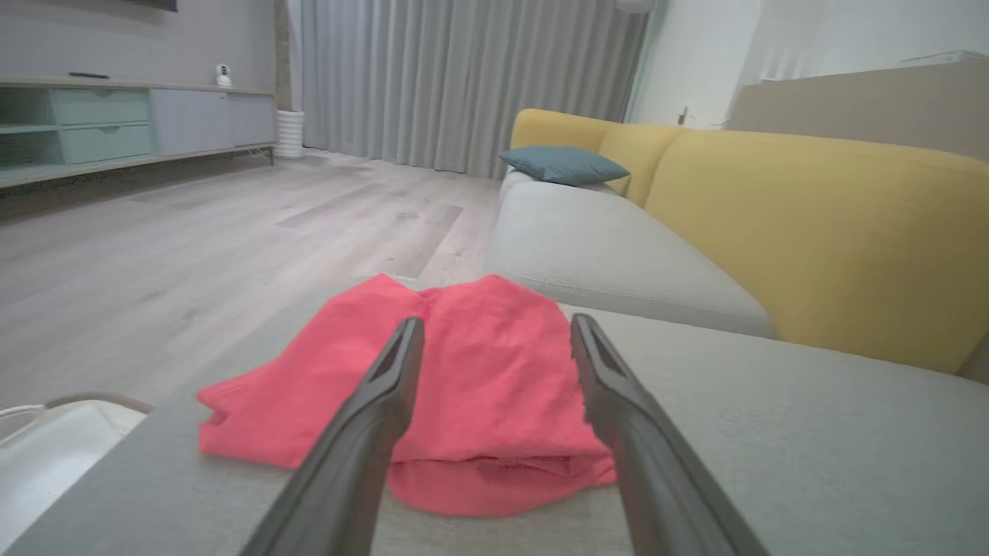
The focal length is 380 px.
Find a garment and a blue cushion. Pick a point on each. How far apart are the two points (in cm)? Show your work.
Garment: at (472, 386), depth ≈ 23.5 cm
Blue cushion: at (562, 164), depth ≈ 168.7 cm
Gap across the image ≈ 71.5 cm
Depth gap = 168.7 - 23.5 = 145.2 cm
Distance = √(gap across the image² + depth gap²) = √(71.5² + 145.2²) = 161.8 cm
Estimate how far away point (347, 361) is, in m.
0.263
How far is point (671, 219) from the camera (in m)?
1.342
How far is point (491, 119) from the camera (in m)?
3.496
